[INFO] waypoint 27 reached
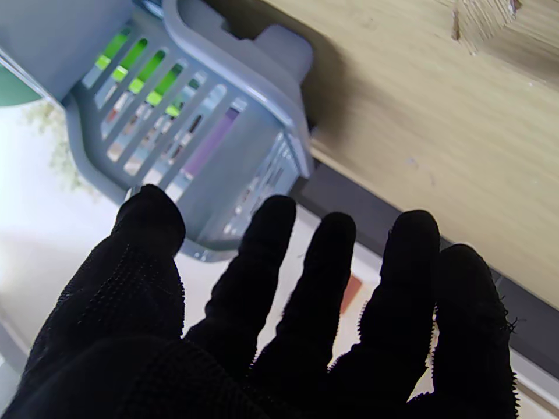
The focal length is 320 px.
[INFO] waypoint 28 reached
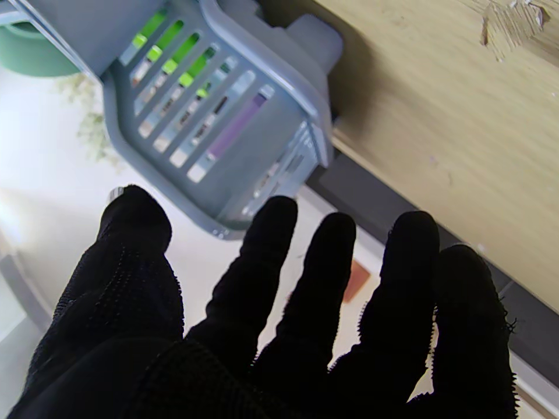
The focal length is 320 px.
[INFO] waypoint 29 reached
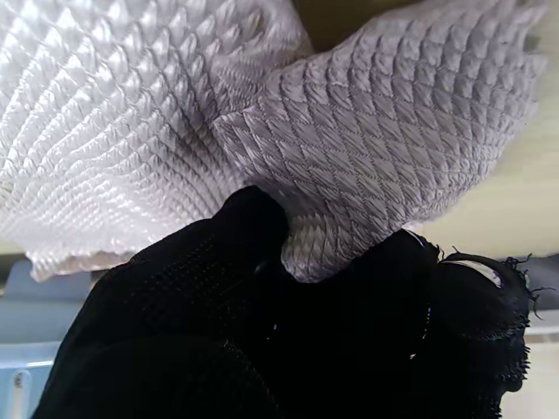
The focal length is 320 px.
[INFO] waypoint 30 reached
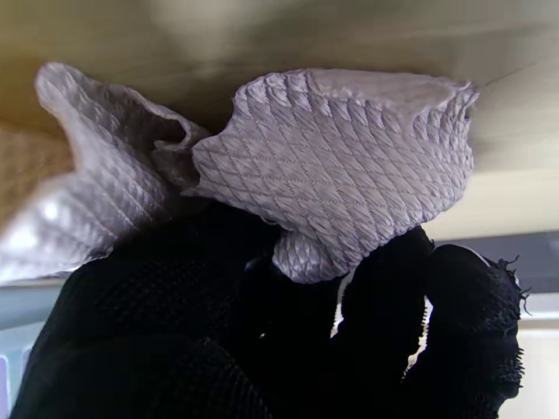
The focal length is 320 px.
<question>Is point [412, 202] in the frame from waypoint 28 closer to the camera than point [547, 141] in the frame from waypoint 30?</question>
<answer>no</answer>
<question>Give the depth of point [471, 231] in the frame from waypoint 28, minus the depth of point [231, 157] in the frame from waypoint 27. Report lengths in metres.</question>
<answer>0.218 m</answer>
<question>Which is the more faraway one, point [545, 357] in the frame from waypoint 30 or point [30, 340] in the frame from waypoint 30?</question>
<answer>point [545, 357] in the frame from waypoint 30</answer>
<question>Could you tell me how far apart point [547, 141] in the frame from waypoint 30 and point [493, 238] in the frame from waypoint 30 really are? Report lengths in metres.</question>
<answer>about 0.424 m</answer>
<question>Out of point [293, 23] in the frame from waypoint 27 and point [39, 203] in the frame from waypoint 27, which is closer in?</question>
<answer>point [293, 23] in the frame from waypoint 27</answer>
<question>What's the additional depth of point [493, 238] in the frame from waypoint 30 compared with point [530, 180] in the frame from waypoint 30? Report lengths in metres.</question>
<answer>about 0.302 m</answer>
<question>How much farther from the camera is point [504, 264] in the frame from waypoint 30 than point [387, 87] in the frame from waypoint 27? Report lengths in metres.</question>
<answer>0.223 m</answer>
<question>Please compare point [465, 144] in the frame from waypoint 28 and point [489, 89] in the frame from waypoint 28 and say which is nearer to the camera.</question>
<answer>point [489, 89] in the frame from waypoint 28</answer>
